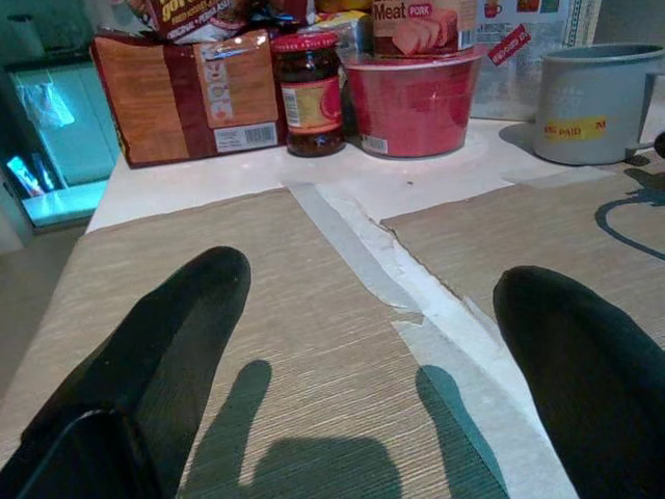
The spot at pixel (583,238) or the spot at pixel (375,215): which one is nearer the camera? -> spot at pixel (583,238)
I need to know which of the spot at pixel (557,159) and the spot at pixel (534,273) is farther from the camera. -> spot at pixel (557,159)
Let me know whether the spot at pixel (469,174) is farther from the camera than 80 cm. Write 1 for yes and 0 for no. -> 0
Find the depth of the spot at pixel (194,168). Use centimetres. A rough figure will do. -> 41
